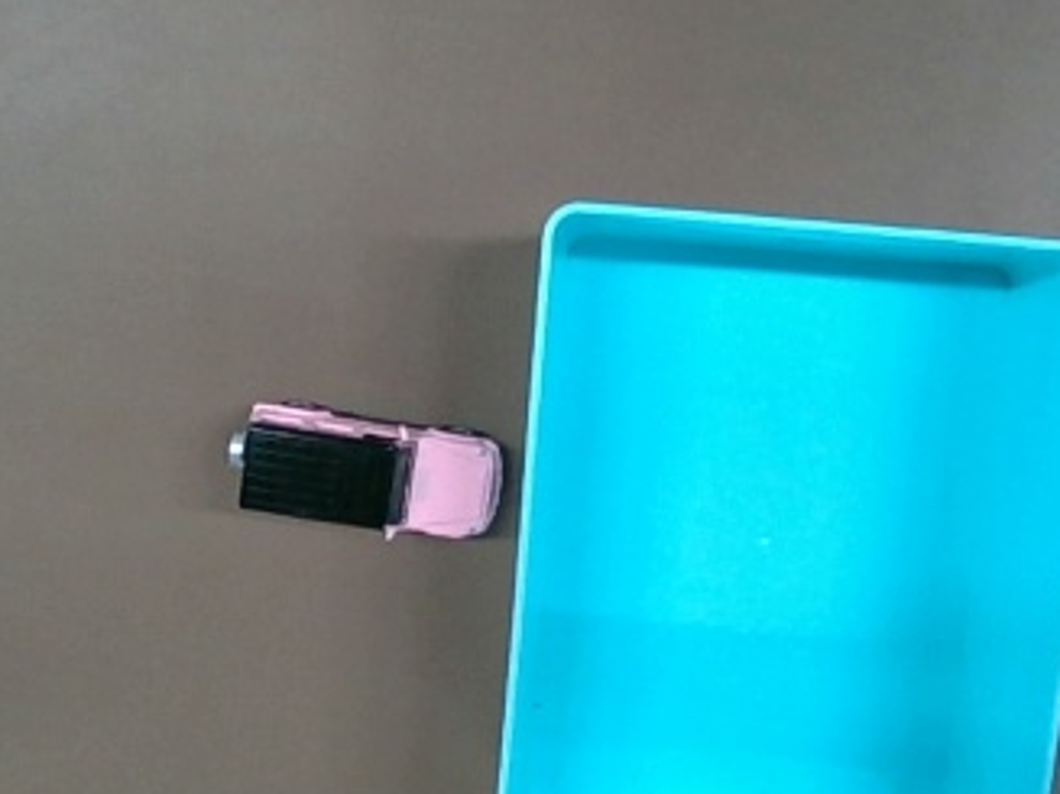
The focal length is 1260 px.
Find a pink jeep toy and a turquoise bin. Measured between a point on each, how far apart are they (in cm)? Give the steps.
Pink jeep toy: at (312, 461), depth ≈ 59.6 cm
Turquoise bin: at (815, 435), depth ≈ 62.7 cm
Gap in the image plane ≈ 24.6 cm
Depth gap = 62.7 - 59.6 = 3.1 cm
Distance = sqrt(gap in the image plane^2 + depth gap^2) = sqrt(24.6^2 + 3.1^2) = 24.8 cm
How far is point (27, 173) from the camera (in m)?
0.627
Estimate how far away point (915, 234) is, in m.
0.498
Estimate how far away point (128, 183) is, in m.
0.626
